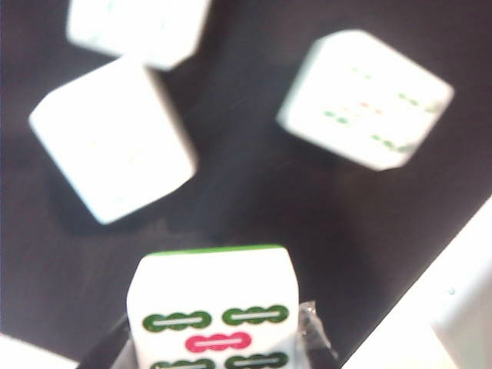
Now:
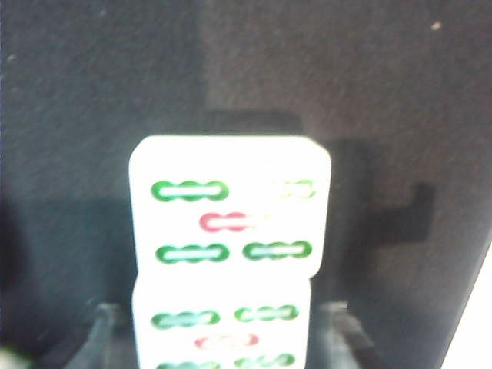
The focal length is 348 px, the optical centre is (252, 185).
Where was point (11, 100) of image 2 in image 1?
out of view
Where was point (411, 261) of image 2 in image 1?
[438, 189]
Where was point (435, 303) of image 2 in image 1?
[436, 229]
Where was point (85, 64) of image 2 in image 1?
out of view
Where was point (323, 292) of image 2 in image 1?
[373, 183]
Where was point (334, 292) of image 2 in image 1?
[380, 187]
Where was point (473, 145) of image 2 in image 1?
out of view
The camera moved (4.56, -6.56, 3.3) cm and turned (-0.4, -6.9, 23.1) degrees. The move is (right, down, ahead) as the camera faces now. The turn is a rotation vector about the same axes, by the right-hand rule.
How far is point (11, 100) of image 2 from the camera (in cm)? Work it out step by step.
Match in image 1: out of view, so can't triangulate
Depth ≈ 8.8 cm
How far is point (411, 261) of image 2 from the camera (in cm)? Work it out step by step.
Match in image 1: (438, 189)
Lens distortion: small
With the camera's turn undone = (438, 189) rotated by (0.4, 6.9, -23.1) degrees = (480, 99)
Parallax in y = 99 - 261 = -162 px
Pixels from centre = 99 - 185 = -86 px
Depth = (focal length · move down - pixels from centre · move ahead) / parallax = (348 · (-6.56) - (-86) · 3.3) / (-162) = (-2282.88 - (-283.8)) / (-162) = -1999.08 / (-162) = 12.3 cm
